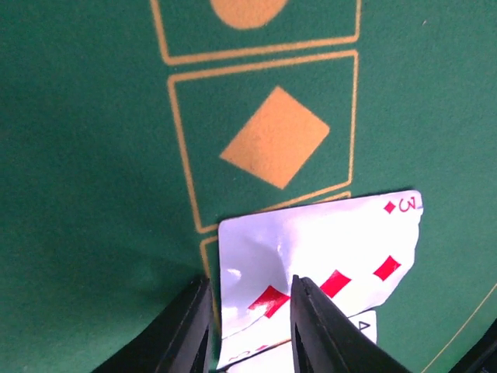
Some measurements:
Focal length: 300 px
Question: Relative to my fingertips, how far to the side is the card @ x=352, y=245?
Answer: Right 3.8 centimeters

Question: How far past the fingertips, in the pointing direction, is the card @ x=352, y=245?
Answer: 2.3 centimeters

